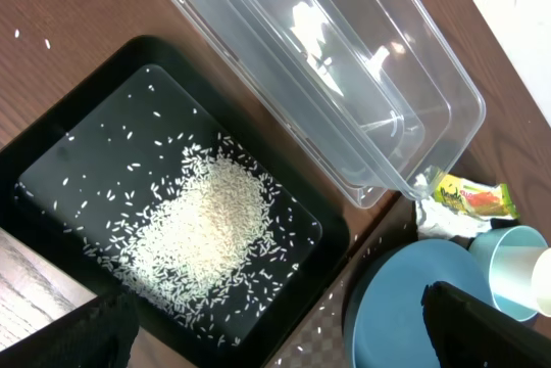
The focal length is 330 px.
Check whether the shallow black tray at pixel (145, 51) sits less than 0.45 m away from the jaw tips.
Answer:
Yes
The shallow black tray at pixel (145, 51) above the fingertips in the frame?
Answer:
Yes
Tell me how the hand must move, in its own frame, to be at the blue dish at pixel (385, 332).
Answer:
0.128 m to the right, then 0.257 m down, then 0.204 m forward
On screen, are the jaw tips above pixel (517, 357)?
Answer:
Yes
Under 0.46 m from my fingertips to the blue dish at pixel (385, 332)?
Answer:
Yes
